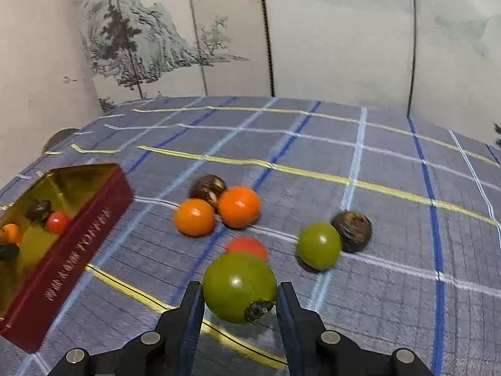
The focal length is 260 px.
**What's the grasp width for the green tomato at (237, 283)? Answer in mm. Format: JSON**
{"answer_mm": 33}

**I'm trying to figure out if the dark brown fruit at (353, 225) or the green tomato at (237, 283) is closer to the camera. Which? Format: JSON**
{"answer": "green tomato"}

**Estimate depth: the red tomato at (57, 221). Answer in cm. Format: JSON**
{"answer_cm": 25.9}

